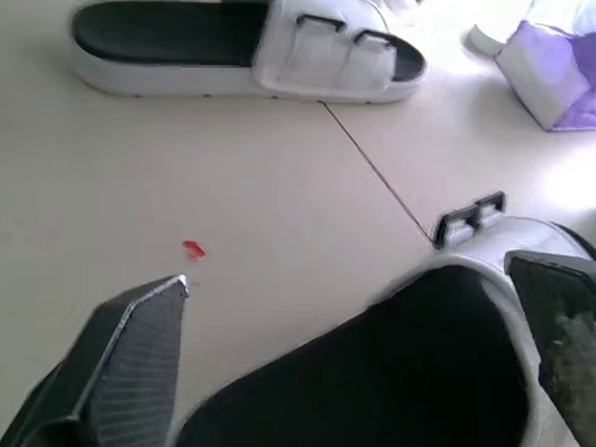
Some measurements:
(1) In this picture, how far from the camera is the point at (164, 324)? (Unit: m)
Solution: About 0.089 m from the camera.
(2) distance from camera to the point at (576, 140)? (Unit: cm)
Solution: Approximately 43.2 cm.
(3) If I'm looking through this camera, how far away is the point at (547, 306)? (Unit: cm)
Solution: Approximately 8.5 cm.
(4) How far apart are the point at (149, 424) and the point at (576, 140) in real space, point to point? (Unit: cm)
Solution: ~46.2 cm
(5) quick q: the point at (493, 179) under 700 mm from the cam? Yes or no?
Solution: Yes.
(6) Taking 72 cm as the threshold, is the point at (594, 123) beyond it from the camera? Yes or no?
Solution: No.
